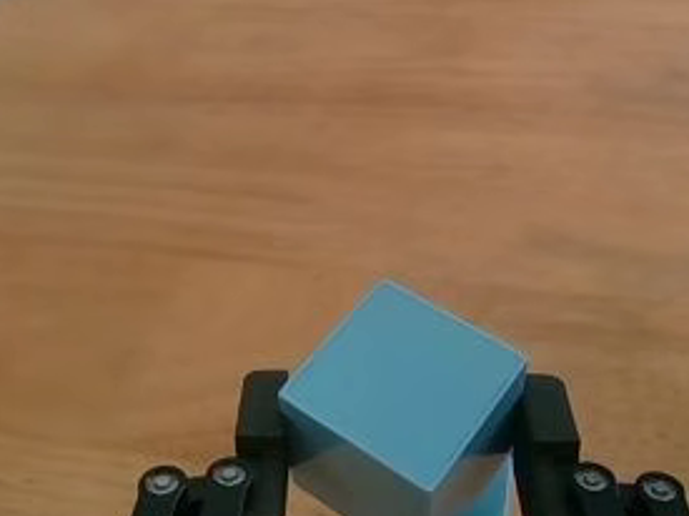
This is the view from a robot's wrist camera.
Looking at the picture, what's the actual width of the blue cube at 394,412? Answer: 37 mm.
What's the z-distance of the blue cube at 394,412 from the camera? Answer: 158 mm.
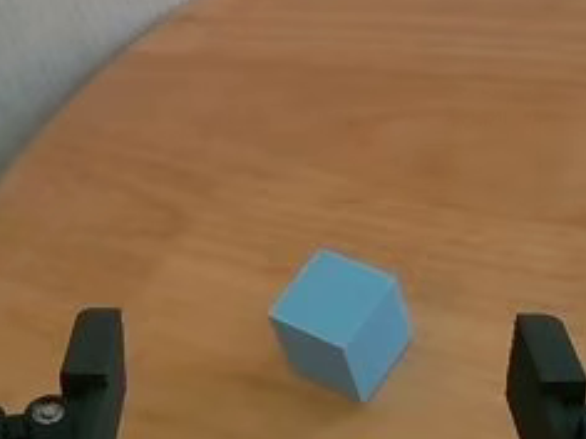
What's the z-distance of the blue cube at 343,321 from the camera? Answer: 295 mm.
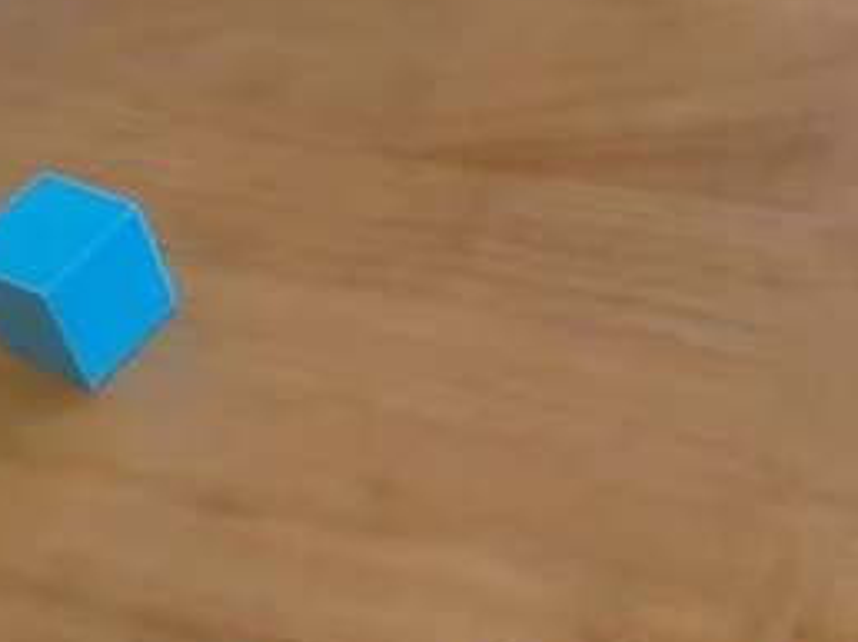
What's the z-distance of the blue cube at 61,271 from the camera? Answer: 268 mm.
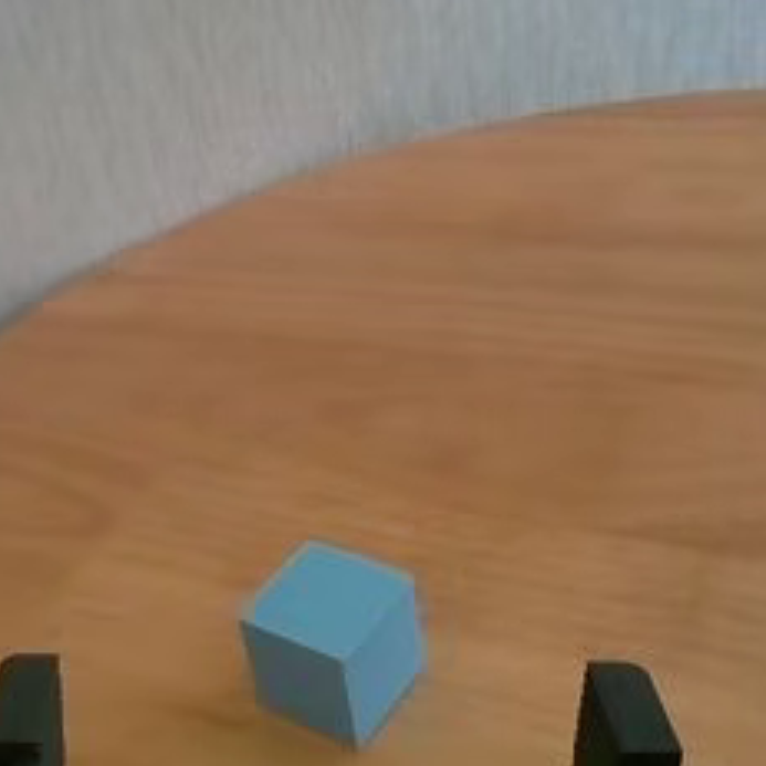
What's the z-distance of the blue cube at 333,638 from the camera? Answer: 293 mm.
